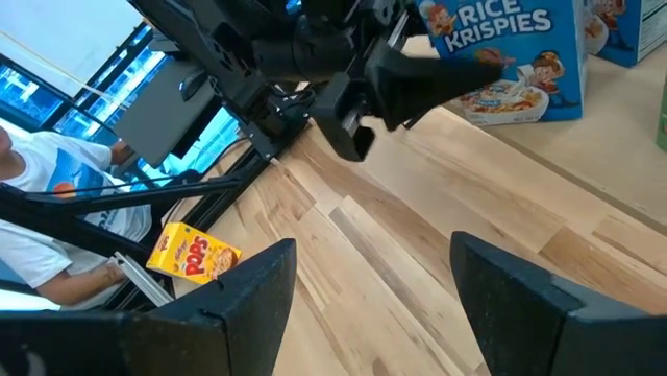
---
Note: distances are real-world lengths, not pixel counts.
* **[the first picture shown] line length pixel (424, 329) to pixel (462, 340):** 4 cm
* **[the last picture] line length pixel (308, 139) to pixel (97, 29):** 278 cm
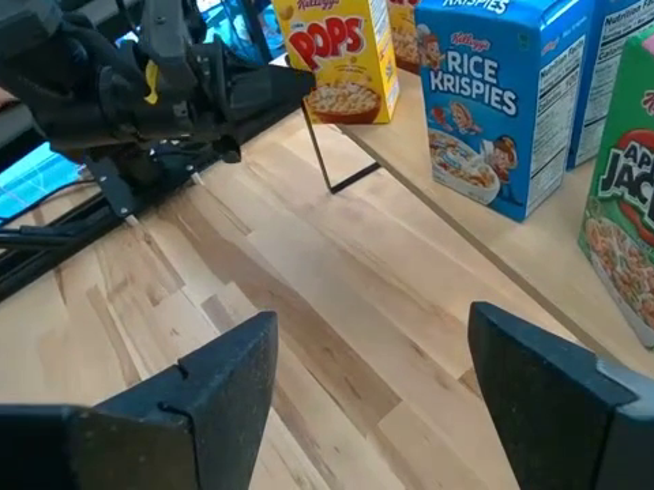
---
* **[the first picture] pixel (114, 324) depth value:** 4 cm
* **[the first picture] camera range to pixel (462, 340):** 33 cm
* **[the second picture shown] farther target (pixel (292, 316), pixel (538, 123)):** pixel (292, 316)
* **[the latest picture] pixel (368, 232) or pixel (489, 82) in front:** pixel (489, 82)
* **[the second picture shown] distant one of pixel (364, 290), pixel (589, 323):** pixel (364, 290)
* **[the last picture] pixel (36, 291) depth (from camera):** 58 cm
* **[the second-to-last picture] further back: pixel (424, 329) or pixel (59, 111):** pixel (59, 111)
